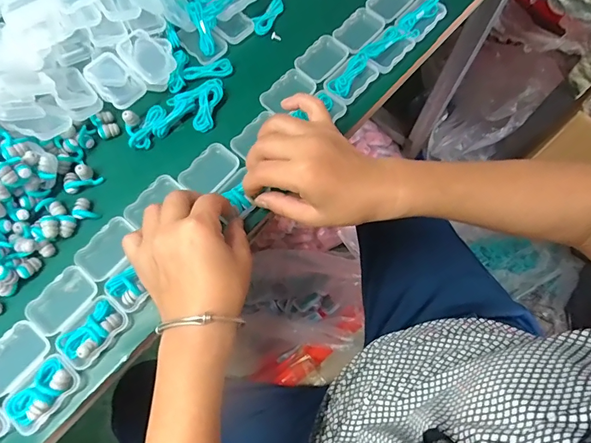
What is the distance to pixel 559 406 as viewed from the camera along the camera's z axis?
24.4cm

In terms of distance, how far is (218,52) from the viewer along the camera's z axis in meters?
0.436

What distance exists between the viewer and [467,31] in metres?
0.765

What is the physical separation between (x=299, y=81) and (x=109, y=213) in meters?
0.231

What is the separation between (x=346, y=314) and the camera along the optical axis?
1.970 ft

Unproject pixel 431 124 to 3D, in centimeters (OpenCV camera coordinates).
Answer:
(34.3, -24.5, 101.6)

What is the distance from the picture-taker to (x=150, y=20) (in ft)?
1.404

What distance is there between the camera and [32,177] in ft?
1.167

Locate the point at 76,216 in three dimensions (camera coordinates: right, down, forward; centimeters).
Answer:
(-20.1, -0.5, 36.8)

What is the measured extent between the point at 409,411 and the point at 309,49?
36.5 cm

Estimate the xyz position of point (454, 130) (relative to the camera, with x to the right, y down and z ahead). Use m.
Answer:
(0.421, -0.240, 1.069)

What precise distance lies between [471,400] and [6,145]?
0.430 metres

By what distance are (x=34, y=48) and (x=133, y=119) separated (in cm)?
10.1

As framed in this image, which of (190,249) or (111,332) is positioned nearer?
(190,249)

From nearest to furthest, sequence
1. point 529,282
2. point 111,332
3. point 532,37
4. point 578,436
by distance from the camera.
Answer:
point 578,436
point 111,332
point 532,37
point 529,282

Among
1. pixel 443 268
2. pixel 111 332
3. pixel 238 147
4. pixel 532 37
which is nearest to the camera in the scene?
pixel 111 332

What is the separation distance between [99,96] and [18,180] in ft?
0.357

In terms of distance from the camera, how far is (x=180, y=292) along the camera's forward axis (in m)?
0.277

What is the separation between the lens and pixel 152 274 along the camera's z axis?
290 mm

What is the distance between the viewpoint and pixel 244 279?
0.967 feet

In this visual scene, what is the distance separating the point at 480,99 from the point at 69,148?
997mm

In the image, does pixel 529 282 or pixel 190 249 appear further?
pixel 529 282

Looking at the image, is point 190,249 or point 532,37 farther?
point 532,37
